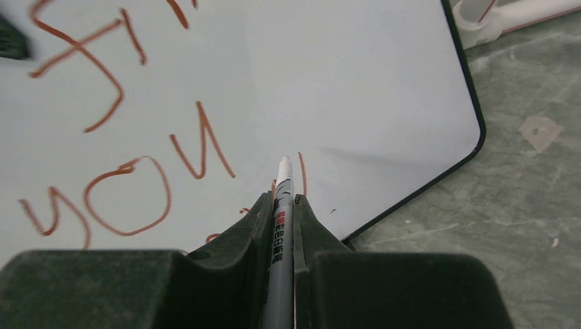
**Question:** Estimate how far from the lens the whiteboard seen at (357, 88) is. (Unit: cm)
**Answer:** 21.3 centimeters.

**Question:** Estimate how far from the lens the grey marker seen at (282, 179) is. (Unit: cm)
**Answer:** 16.1 centimeters.

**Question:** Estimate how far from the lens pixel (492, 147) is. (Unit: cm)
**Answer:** 29.3 centimeters.

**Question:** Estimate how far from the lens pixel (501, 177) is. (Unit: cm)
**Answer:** 28.7 centimeters.

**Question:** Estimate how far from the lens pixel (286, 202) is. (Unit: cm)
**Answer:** 13.5 centimeters.

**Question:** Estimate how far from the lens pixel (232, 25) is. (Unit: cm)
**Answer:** 19.1 centimeters.

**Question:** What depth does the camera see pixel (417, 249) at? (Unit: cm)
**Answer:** 29.0 centimeters.

